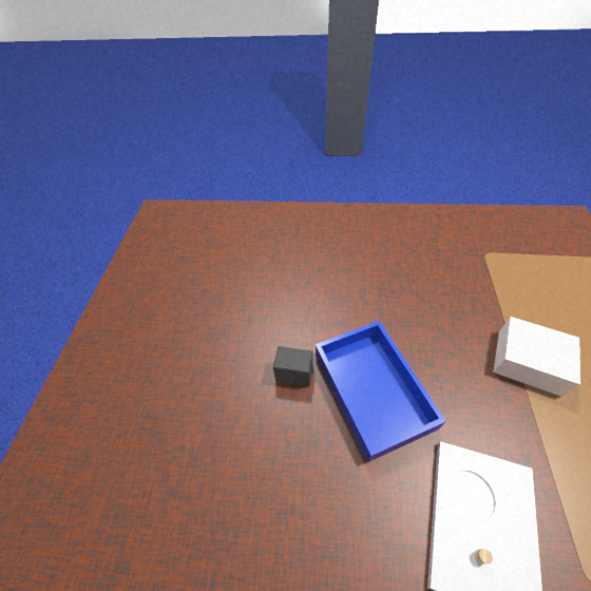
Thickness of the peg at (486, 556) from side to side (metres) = 0.01
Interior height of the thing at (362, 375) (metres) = 0.02
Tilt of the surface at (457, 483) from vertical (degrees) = 90
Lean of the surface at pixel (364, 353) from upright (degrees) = 90
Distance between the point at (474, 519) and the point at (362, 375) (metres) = 0.17
